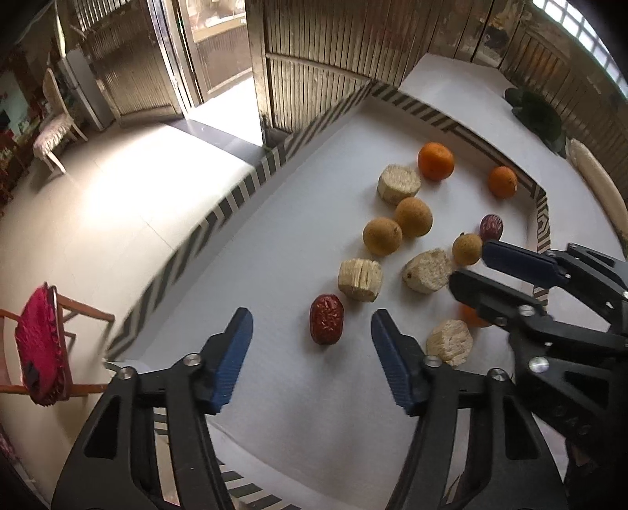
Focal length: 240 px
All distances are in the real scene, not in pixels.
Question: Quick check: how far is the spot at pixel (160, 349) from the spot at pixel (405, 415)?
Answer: about 16 centimeters

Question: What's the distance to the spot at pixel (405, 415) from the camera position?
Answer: about 12 centimeters

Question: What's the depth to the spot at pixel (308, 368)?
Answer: about 13 centimeters

